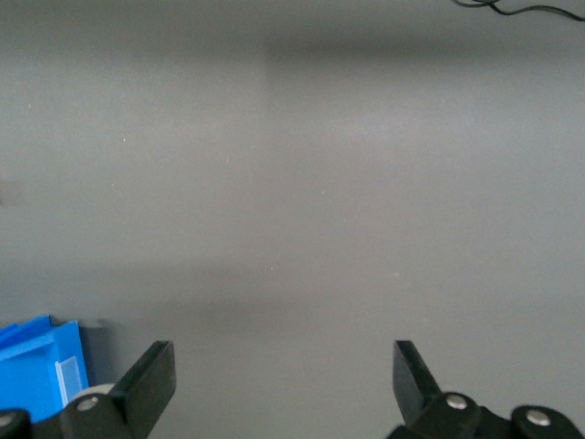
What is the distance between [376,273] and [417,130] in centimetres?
22.0

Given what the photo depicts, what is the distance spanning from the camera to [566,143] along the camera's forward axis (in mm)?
526

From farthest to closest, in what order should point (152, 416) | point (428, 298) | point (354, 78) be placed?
point (428, 298)
point (354, 78)
point (152, 416)

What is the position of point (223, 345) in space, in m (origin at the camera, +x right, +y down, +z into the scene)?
(-0.110, 0.201, 0.594)

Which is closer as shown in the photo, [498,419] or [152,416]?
[498,419]

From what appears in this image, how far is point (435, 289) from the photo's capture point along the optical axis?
0.564 meters

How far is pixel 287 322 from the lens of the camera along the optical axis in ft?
1.913

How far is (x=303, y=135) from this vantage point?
21.36 inches

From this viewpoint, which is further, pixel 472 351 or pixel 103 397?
pixel 472 351

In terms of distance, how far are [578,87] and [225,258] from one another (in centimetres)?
56.8

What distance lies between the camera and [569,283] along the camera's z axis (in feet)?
1.813

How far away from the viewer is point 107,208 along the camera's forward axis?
0.572 m

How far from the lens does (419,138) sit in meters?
0.535

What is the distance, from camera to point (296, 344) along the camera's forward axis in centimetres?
58.8

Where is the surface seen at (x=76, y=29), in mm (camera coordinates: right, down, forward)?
(-310, -273, 538)

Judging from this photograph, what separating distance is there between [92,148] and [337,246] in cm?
39.5

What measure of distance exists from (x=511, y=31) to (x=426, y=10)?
0.400 ft

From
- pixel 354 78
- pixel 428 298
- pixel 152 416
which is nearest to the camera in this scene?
pixel 152 416

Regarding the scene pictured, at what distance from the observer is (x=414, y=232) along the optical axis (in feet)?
1.817

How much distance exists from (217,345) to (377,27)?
0.532 metres

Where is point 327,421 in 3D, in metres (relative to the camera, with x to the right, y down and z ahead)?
(0.058, 0.331, 0.604)

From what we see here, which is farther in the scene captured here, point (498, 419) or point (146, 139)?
point (146, 139)

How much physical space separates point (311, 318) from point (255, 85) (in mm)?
359
